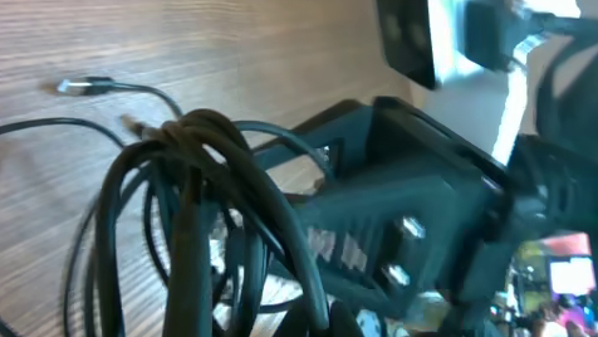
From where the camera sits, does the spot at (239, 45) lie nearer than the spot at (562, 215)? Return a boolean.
False

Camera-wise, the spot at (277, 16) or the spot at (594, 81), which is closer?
spot at (594, 81)

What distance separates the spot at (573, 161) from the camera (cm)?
17.3

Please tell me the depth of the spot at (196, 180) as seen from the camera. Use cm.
10.0

